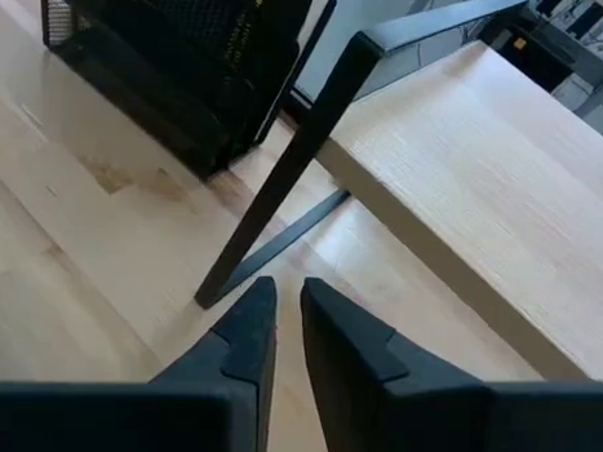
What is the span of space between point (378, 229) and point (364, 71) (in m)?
0.245

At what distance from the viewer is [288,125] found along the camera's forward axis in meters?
0.392

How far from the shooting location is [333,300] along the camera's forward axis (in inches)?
3.58

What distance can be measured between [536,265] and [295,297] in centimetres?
15.9

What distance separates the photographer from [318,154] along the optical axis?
6.08 inches

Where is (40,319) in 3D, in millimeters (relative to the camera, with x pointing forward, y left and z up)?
(203, 135, -48)

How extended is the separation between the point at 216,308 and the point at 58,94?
0.655ft

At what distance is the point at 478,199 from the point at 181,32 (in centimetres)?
22.8

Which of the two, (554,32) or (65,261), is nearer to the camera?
(65,261)

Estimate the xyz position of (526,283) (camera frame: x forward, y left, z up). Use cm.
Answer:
(14.8, -7.4, -1.9)

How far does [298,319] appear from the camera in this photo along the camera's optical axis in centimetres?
27.6

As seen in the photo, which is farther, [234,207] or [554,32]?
[554,32]

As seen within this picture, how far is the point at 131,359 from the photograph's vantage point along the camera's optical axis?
21.3 cm

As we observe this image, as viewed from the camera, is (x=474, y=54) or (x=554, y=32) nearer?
(x=474, y=54)

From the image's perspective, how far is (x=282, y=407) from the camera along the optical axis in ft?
0.776

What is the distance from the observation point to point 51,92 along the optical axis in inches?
11.53

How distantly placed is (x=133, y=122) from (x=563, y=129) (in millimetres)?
284

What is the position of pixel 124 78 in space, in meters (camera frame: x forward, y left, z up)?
(0.316, 0.139, 0.116)

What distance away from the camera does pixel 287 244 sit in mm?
308

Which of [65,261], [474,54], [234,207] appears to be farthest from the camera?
[234,207]

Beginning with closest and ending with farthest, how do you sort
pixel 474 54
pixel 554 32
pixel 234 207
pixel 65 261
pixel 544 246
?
pixel 544 246, pixel 65 261, pixel 474 54, pixel 234 207, pixel 554 32

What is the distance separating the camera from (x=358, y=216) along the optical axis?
363 mm

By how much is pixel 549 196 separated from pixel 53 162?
0.917 ft
